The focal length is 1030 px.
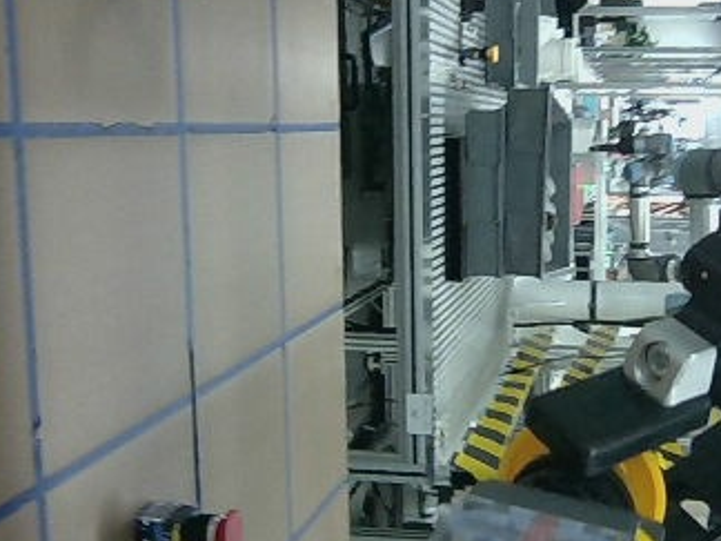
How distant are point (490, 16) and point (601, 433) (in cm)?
230.0

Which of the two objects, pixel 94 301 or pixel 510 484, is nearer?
pixel 510 484

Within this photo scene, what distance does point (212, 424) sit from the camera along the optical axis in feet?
3.321

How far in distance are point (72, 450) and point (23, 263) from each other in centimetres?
14.8

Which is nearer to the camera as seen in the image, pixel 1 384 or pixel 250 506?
pixel 1 384

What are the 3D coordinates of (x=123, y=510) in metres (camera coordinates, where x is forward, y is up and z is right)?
(0.848, -0.189, -0.184)

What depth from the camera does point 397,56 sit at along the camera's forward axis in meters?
1.942

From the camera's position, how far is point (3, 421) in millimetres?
694

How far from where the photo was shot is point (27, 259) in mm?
715

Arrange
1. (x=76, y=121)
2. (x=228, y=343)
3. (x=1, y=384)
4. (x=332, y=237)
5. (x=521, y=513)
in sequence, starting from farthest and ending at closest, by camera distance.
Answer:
(x=332, y=237), (x=228, y=343), (x=76, y=121), (x=1, y=384), (x=521, y=513)

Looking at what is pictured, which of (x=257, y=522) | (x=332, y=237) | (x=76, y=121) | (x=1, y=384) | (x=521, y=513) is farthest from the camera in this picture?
(x=332, y=237)

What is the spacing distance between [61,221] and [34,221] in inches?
1.31

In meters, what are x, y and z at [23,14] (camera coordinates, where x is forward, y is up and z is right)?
(0.701, 0.165, -0.215)

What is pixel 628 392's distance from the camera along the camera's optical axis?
0.242 meters

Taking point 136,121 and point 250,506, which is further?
point 250,506

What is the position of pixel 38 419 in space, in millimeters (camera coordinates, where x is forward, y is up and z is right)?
(732, -100, -214)

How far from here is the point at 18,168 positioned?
70.1 cm

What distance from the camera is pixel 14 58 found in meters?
0.694

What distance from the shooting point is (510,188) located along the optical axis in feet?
7.050

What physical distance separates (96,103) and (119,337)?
0.587 feet

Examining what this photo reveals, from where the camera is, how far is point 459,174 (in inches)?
85.36

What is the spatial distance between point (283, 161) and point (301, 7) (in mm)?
186

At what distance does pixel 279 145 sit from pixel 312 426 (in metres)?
0.362
